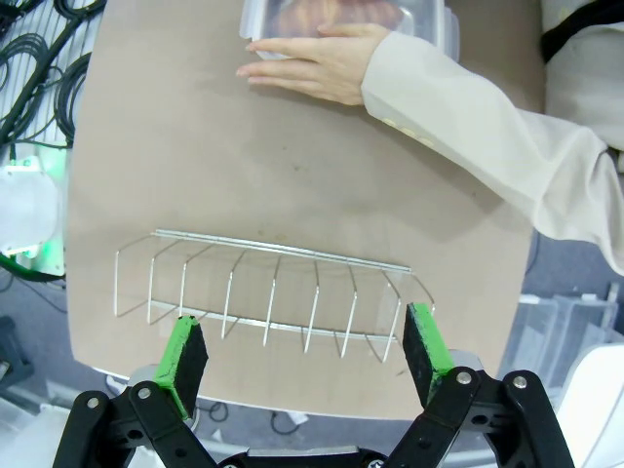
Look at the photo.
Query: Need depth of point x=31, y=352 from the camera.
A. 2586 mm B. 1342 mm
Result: B
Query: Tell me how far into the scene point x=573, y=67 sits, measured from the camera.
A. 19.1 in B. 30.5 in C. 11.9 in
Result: C
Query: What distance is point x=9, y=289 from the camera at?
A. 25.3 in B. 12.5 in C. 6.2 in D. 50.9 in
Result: D
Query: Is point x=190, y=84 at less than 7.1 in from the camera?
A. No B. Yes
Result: A
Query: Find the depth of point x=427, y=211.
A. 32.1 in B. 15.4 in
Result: B
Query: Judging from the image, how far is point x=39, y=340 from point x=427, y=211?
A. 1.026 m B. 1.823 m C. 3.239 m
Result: B
